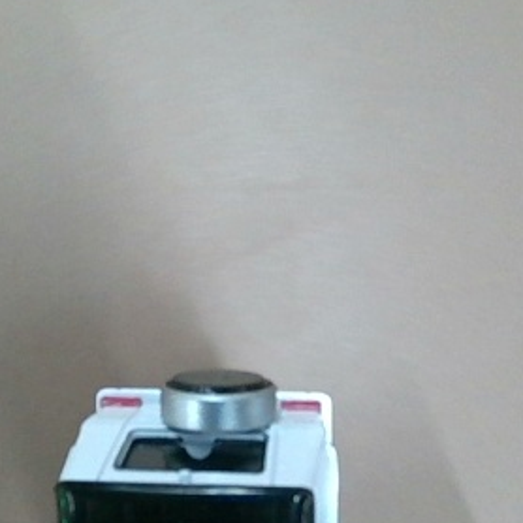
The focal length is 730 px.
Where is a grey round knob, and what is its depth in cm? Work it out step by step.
Pixel: (211, 403)
Opposite edges: (162, 402), (275, 402)
Apparent size = 275 - 162 = 113 px
Actual size ≈ 2.1 cm
Depth = focal length × actual size / apparent size = 730 × 2.1 / 113 = 13.6 cm
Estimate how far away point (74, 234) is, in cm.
25.3
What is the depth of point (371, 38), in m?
0.256
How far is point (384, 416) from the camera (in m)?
0.272
